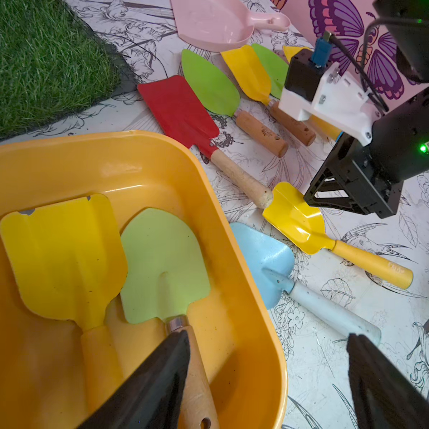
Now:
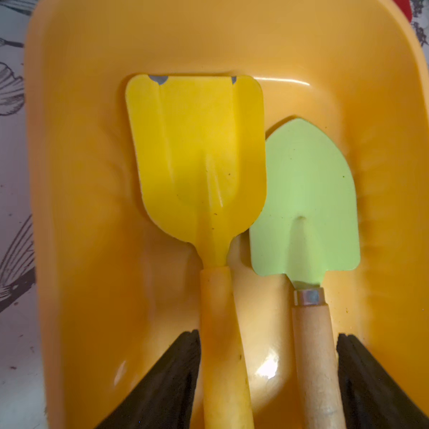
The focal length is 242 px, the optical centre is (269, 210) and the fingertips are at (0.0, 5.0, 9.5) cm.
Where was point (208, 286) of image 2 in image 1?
[87, 345]
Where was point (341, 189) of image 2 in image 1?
[188, 245]
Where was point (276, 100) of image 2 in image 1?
[130, 200]
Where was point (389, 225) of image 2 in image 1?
[219, 259]
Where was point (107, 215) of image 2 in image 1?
out of view
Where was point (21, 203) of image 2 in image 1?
out of view
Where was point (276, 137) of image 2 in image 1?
[132, 225]
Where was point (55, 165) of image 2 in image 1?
out of view
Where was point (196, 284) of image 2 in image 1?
[78, 348]
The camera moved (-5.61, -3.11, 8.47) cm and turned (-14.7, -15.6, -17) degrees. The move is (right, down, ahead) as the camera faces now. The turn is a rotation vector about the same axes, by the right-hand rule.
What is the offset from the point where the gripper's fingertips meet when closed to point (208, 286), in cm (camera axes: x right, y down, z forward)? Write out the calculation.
Same point in image 1: (87, 345)
Lens distortion: small, but non-square pixels can throw off triangulation
Depth ≈ 12.5 cm
Right of the camera ≈ -3.2 cm
Down from the camera ≈ 3.7 cm
From the fingertips = (right, down, depth) - fingertips = (-3.2, 3.7, 12.5) - (0.0, 5.0, 9.5) = (-3.2, -1.3, 3.0) cm
Between the fingers? no
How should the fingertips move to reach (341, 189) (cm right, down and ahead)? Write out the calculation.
Same point in image 1: (188, 245)
Lens distortion: small
Corrected for the turn = (188, 245) rotated by (14.7, 15.6, 17) degrees = (259, 168)
Shift in x = 259 - 341 = -82 px
Pixels from centre = 259 - 269 = -10 px
Depth = (focal length × move right - pixels from centre × move ahead) / shift = (242 × (-5.61) - (-10) × 8.47) / (-82) = (-1357.62 - (-84.7)) / (-82) = -1272.92 / (-82) = 15.5 cm
Right of the camera = (x - centre x) × depth / focal length = (341 - 269) × 15.5 / 242 = 4.6 cm
Down from the camera = (y - centre y) × depth / focal length = (189 - 210) × 15.5 / 242 = -1.3 cm
From the fingertips = (right, down, depth) - fingertips = (4.6, -1.3, 15.5) - (0.0, 5.0, 9.5) = (4.6, -6.3, 6.0) cm
Between the fingers? no
